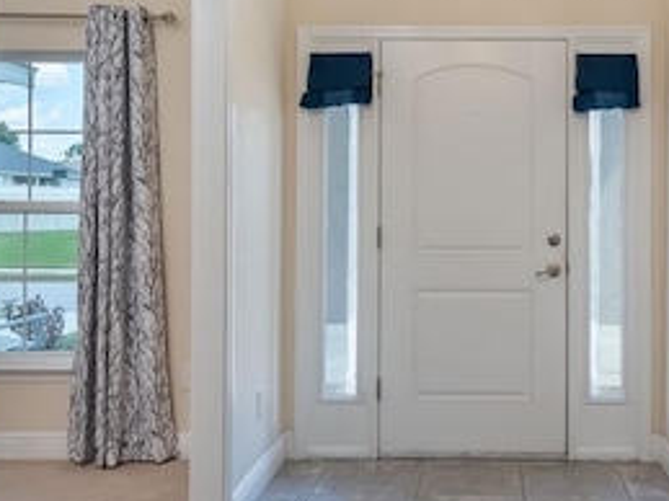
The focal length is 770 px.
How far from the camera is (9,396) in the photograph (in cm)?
409

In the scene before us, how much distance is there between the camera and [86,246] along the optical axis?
3.82m

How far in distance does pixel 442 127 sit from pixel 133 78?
1.46m

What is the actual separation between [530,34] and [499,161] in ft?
2.03

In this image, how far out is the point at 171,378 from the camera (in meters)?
3.90

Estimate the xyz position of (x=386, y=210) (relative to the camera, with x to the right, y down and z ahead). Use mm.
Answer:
(263, -198, 3675)

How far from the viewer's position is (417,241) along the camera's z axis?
367 centimetres

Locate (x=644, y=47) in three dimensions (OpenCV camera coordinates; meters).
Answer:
(1.47, -0.96, 3.40)

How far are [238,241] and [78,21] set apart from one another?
1590 mm

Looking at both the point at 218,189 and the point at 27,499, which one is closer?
the point at 218,189

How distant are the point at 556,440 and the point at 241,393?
1.52 m

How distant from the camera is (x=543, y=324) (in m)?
3.61

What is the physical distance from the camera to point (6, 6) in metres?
3.89

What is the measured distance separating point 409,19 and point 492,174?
835 mm

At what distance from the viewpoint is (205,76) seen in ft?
9.31

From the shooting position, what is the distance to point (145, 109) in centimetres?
375

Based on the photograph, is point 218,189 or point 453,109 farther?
point 453,109

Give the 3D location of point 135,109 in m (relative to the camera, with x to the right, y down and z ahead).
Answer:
(-0.89, -0.67, 3.74)

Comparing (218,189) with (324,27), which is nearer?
(218,189)

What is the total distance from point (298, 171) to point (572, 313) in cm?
146

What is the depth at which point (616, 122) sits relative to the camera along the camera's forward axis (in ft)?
11.4
